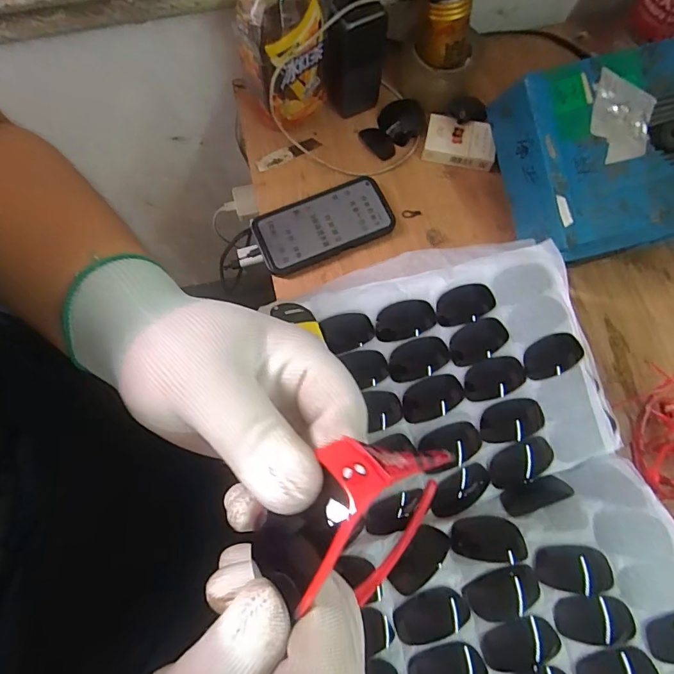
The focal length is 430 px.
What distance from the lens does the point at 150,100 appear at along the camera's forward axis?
0.609 m

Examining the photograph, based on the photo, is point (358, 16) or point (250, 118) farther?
point (250, 118)

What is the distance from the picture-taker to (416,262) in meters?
0.415

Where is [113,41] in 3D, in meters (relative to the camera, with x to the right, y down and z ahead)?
(-0.259, -0.342, 0.501)

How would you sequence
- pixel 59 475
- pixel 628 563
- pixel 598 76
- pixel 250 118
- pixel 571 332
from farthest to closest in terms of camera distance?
1. pixel 250 118
2. pixel 598 76
3. pixel 571 332
4. pixel 628 563
5. pixel 59 475

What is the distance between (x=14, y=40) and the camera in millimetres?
471

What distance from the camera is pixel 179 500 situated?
26.6 cm

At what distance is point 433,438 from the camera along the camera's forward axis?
0.375 meters

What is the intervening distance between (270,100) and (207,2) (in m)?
0.121

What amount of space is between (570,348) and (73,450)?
40.8 centimetres

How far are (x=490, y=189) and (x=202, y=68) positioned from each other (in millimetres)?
420

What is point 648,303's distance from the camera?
518 millimetres

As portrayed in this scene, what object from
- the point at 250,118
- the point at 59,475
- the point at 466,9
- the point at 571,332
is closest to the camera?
the point at 59,475

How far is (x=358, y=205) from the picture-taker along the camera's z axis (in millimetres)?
533

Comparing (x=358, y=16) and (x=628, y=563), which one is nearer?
(x=628, y=563)

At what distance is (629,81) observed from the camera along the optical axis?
0.438m

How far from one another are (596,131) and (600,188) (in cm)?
5.8

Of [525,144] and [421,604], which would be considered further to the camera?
[525,144]

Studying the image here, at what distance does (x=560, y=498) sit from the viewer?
1.142 feet

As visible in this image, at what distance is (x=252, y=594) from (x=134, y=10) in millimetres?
590

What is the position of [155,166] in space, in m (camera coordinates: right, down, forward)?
(-0.300, -0.281, 0.715)

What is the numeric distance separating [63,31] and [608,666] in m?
0.798

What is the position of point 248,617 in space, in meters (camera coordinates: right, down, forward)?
(-0.028, 0.089, 0.137)
